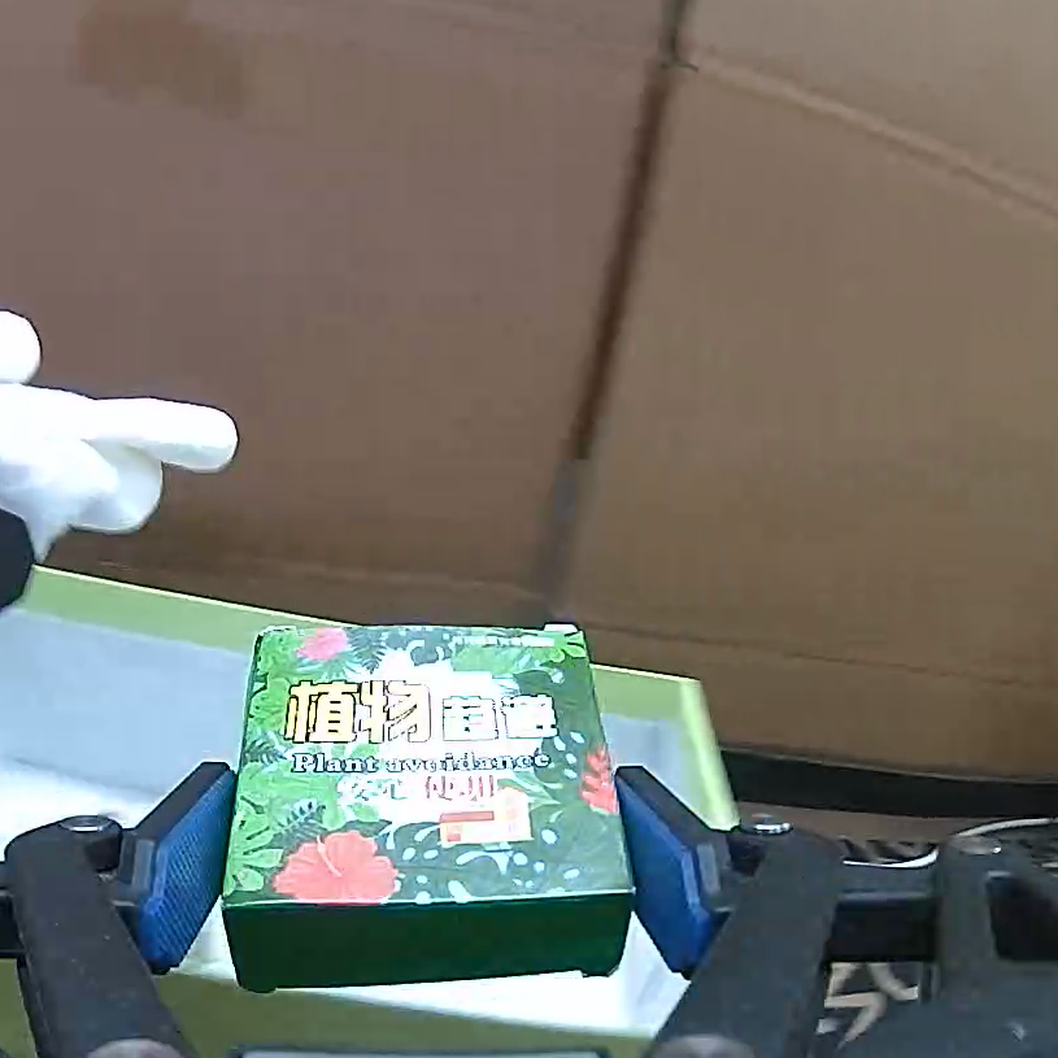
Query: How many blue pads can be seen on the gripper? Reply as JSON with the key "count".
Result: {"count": 2}
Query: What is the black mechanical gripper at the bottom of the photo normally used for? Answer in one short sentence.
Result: It is used for grasping and holding objects.
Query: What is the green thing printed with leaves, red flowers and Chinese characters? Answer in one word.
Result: Box
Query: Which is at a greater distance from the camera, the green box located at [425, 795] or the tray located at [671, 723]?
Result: tray
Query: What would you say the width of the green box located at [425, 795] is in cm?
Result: 5.2
